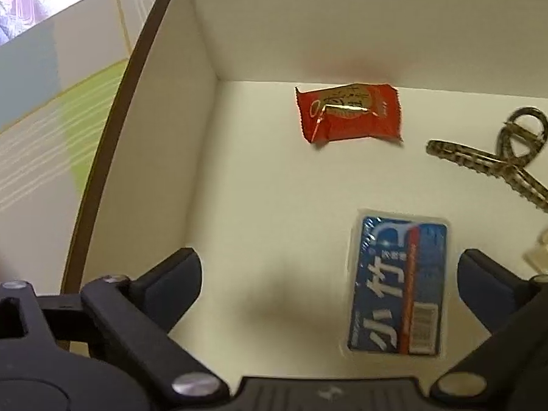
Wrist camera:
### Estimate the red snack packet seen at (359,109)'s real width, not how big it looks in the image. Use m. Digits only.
0.035

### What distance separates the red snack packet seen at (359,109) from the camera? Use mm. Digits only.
286

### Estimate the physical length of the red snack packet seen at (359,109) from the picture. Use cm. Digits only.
6.8

